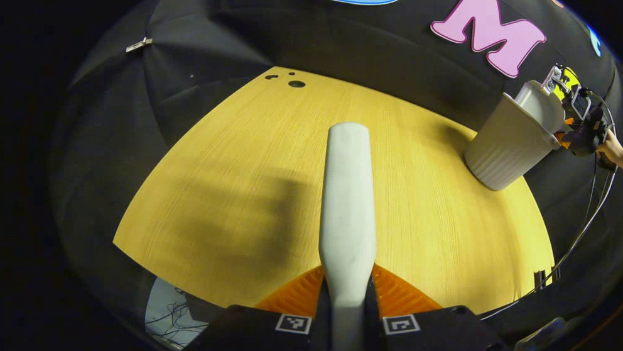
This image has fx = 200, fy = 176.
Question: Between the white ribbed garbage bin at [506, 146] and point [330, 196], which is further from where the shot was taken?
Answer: The white ribbed garbage bin at [506, 146] is deeper.

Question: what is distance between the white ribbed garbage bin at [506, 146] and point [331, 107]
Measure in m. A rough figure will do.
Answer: Best guess: 0.49 meters.

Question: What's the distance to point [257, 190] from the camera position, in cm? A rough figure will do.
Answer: Close to 32 centimeters.

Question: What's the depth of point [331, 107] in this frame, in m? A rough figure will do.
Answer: Close to 0.53 meters.

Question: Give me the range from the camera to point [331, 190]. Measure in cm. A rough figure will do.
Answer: Maybe 13 centimeters.

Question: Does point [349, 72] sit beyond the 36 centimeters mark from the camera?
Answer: yes

